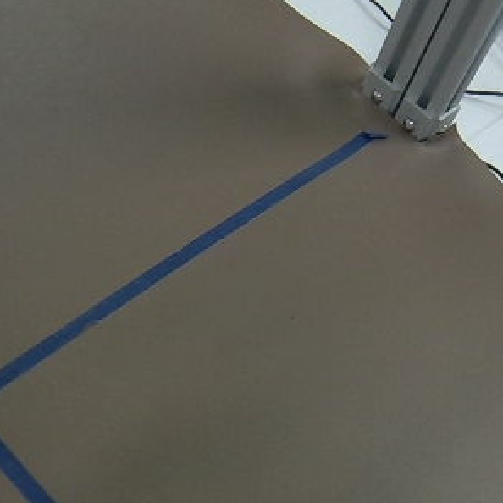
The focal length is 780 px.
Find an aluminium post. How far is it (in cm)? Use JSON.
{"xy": [441, 41], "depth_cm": 51.8}
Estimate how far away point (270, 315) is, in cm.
47.6
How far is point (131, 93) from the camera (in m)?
0.545
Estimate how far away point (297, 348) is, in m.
0.468
